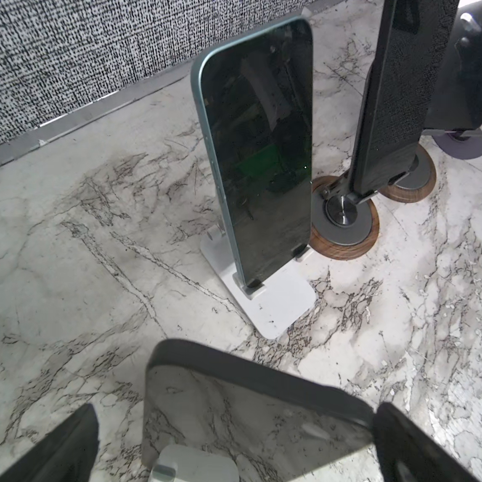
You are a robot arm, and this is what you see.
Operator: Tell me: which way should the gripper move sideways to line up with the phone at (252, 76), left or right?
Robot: Right.
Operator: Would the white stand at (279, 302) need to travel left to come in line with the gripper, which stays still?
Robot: Yes.
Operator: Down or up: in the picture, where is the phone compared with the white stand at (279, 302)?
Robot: Up.
